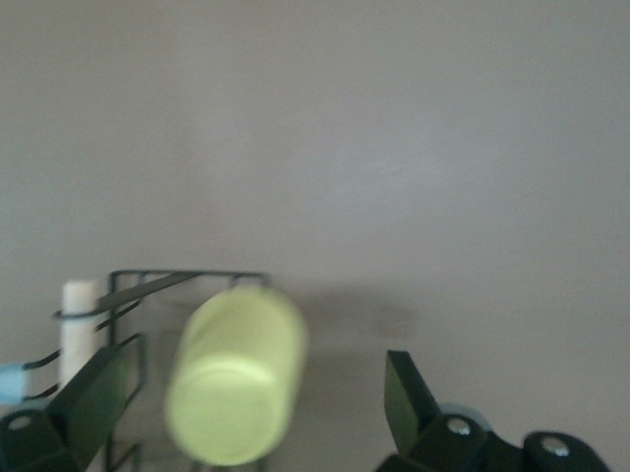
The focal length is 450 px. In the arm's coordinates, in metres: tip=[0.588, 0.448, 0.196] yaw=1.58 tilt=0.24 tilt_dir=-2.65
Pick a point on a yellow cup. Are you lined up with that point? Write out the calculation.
Yellow cup: at (233, 374)
Spot straight below the gripper: (284, 320)
Error right in the image ~ -0.014 m
Error up in the image ~ -0.013 m
Image right, in the arm's axes = (cos(yaw), sin(yaw)) = (cos(1.58), sin(1.58)) = (-0.009, 1.000)
Image up, in the arm's axes = (-sin(yaw), cos(yaw)) = (-1.000, -0.009)
Move = error right * image right + error up * image up = -0.014 * (-0.009, 1.000) + (-0.013) * (-1.000, -0.009) = (0.013, -0.014) m
New position = tip + move = (0.588, 0.448) + (0.013, -0.014) = (0.601, 0.434) m
Length of the move = sqrt(0.013**2 + (-0.014)**2) = 0.019 m
Lined up (within 0.02 m)? 0.019 < 0.02, so yes
